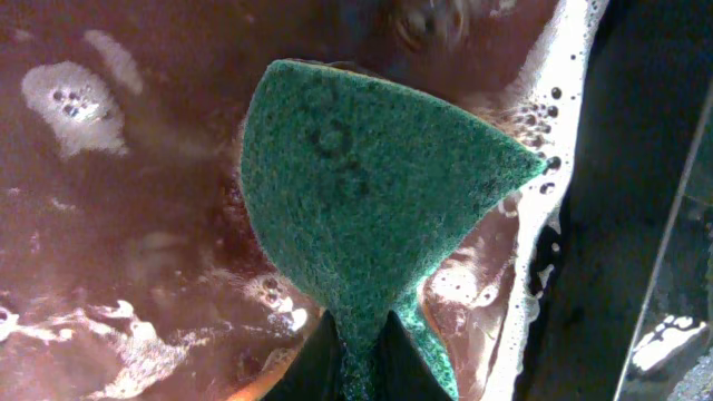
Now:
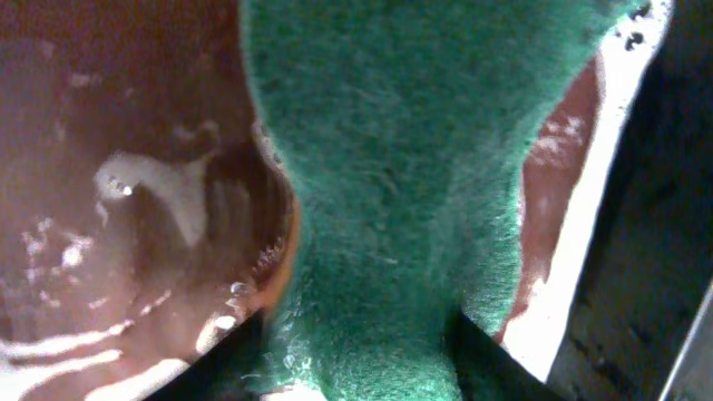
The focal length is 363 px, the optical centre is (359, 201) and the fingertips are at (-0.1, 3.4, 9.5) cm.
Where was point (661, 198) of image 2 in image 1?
[574, 322]
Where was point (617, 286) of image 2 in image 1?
[549, 390]
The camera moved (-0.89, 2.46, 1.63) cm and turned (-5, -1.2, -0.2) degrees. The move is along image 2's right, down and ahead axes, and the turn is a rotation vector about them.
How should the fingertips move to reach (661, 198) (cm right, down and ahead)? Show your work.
Same point in image 1: (574, 322)
Lens distortion: small
Without the rotation = (574, 322) rotated by (5, 1.2, 0.2) degrees = (578, 290)
Parallax in y = 290 - 198 = 92 px
Pixels from centre = 290 - 201 = 89 px
Depth = (focal length * move down - pixels from centre * move ahead) / parallax = (363 * 2.46 - 89 * 1.63) / 92 = (892.98 - 145.07) / 92 = 747.91 / 92 = 8.1 cm
Right of the camera = (x - centre x) * depth / focal length = (661 - 359) * 8.1 / 363 = 6.7 cm
Down from the camera = (y - centre y) * depth / focal length = (198 - 201) * 8.1 / 363 = -0.1 cm
Offset = (right, down, depth) - fingertips = (6.7, -0.1, 8.1) - (-0.1, 3.4, 9.5) = (6.8, -3.5, -1.4) cm
Between the fingers? no
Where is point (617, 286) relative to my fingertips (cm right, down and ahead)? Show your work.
Same point in image 1: (549, 390)
Lens distortion: small
Without the rotation = (549, 390) rotated by (5, 1.2, 0.2) degrees = (550, 354)
Parallax in y = 354 - 286 = 68 px
Pixels from centre = 354 - 201 = 153 px
Depth = (focal length * move down - pixels from centre * move ahead) / parallax = (363 * 2.46 - 153 * 1.63) / 68 = (892.98 - 249.39) / 68 = 643.59 / 68 = 9.5 cm
Right of the camera = (x - centre x) * depth / focal length = (617 - 359) * 9.5 / 363 = 6.8 cm
Down from the camera = (y - centre y) * depth / focal length = (286 - 201) * 9.5 / 363 = 2.2 cm
Offset = (right, down, depth) - fingertips = (6.8, 2.2, 9.5) - (-0.1, 3.4, 9.5) = (6.9, -1.2, 0.0) cm
Between the fingers? no
